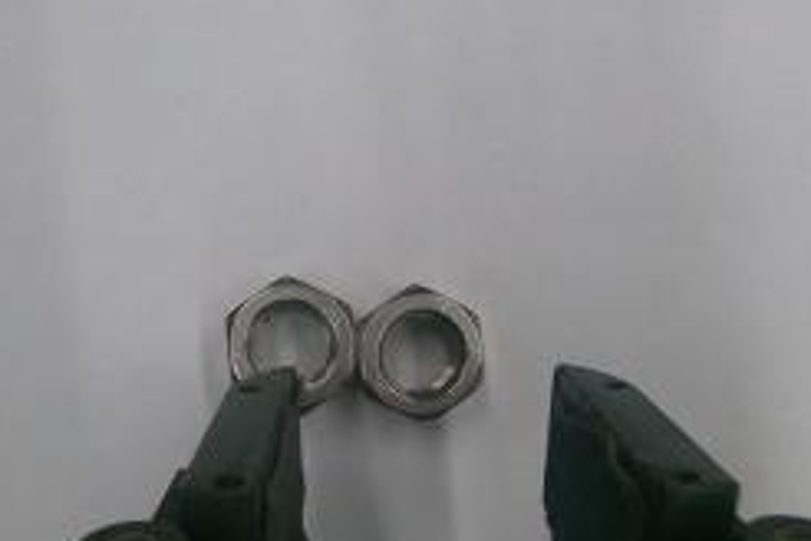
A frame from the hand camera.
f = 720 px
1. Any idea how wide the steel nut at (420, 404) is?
Probably around 2cm.
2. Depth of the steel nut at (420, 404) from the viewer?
About 12cm from the camera.
